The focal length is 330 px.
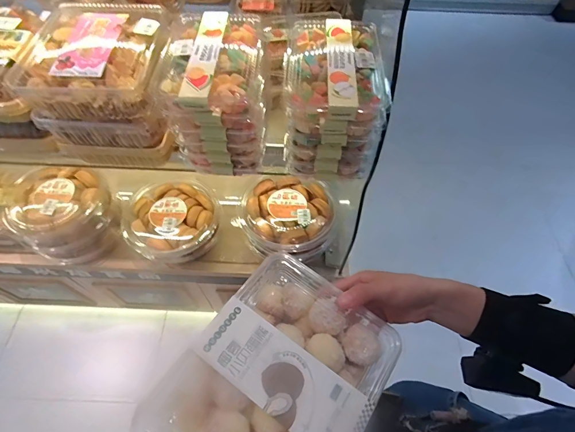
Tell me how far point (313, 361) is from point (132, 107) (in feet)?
1.49

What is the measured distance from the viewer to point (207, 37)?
21.26 inches

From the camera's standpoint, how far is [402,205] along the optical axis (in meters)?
2.08

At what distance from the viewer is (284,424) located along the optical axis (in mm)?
277

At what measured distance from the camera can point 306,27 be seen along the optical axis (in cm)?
58.4

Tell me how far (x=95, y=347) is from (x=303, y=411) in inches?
59.54

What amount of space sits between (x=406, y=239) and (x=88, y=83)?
194.1 centimetres

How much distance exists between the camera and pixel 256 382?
0.954 ft

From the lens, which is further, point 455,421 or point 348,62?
point 348,62

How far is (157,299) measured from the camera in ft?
4.12

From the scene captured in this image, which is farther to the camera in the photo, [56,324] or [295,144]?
[56,324]

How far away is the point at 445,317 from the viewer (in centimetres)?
35.5

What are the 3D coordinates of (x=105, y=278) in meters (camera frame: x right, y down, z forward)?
(-0.577, 0.200, 1.061)

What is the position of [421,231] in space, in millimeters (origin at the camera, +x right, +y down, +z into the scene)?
(825, 97, 2055)

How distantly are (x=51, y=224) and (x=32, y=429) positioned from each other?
3.222ft

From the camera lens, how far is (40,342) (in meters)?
1.37

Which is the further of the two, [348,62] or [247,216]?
[247,216]

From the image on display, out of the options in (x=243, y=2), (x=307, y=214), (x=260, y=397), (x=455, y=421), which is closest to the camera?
(x=260, y=397)

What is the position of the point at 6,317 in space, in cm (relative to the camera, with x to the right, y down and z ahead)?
(-115.7, 42.0, 137.5)

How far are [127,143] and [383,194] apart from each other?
175.4 cm

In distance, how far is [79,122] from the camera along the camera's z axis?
546 millimetres

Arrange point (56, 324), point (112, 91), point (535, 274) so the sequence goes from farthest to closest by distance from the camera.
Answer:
point (535, 274), point (56, 324), point (112, 91)

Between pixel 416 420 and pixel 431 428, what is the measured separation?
0.03 metres
